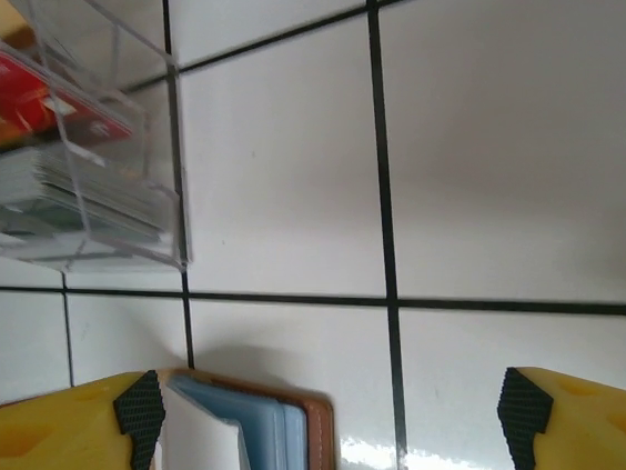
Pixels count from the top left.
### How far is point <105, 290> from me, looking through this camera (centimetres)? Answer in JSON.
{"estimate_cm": 23.2}

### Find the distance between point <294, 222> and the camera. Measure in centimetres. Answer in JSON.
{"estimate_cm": 16.7}

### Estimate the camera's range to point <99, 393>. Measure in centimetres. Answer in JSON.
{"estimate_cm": 7.9}

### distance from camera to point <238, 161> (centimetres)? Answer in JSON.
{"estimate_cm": 18.0}

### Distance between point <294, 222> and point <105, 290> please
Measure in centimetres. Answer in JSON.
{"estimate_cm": 12.6}

